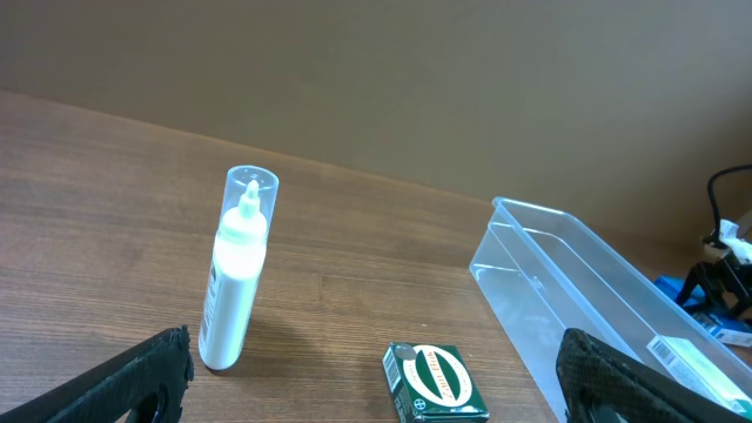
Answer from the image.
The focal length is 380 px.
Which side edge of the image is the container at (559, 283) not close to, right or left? Left.
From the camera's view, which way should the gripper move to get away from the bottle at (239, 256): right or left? Right.
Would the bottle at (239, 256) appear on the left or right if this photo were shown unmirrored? Left.
